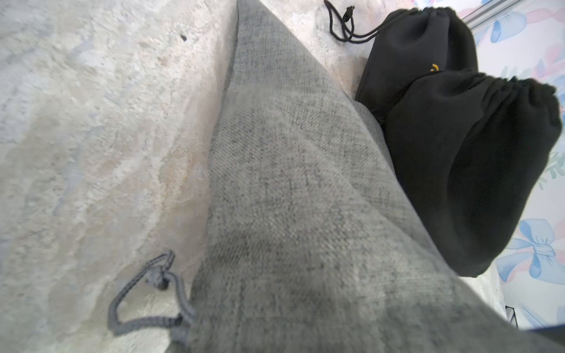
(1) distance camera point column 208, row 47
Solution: 15.7 cm
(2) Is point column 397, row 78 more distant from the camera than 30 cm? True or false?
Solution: false
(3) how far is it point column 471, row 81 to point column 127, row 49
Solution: 26.8 cm
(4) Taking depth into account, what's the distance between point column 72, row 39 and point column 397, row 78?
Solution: 27.5 cm
